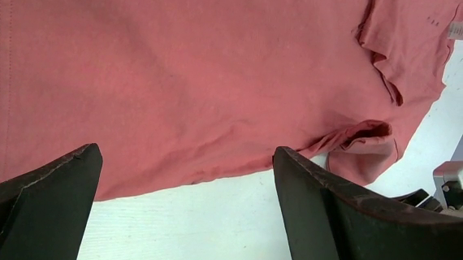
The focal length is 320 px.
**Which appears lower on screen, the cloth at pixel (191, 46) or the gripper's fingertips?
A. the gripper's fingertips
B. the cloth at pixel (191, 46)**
A

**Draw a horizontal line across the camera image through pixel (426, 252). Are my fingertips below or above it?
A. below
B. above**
B

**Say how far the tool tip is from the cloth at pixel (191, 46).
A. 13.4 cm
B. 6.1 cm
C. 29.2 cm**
A

